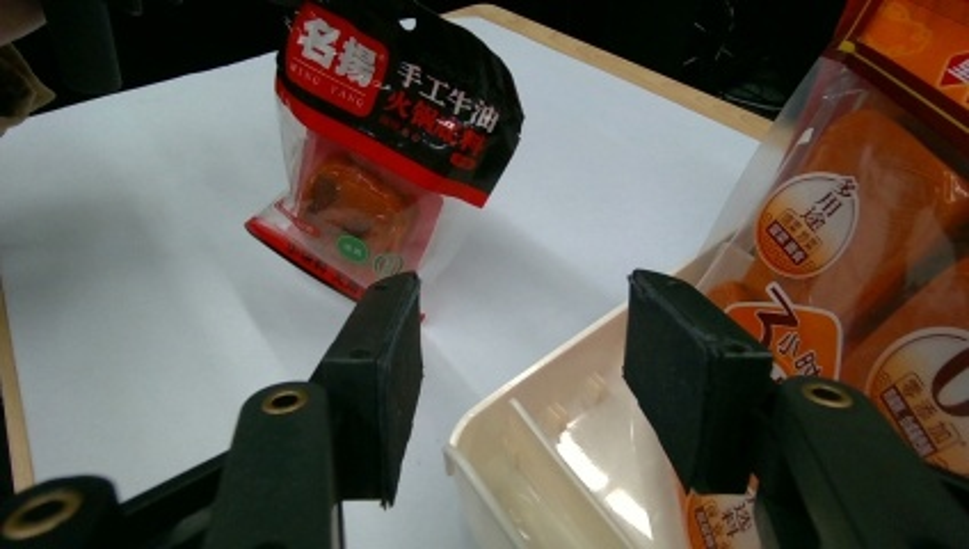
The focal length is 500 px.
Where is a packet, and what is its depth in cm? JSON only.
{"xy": [401, 117], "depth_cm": 21.1}
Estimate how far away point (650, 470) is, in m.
0.217
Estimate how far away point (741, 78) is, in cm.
187.5
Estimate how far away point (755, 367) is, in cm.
6.9
